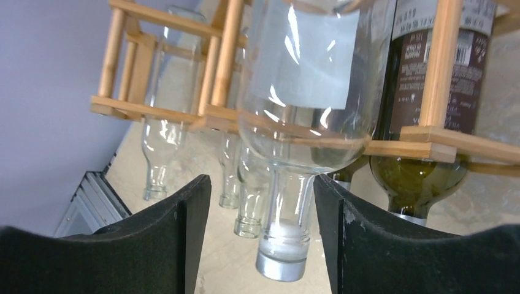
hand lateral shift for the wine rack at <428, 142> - 8.9 centimetres to the right
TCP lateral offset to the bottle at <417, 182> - 11.9 centimetres to the right
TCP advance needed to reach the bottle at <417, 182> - 2.7 centimetres
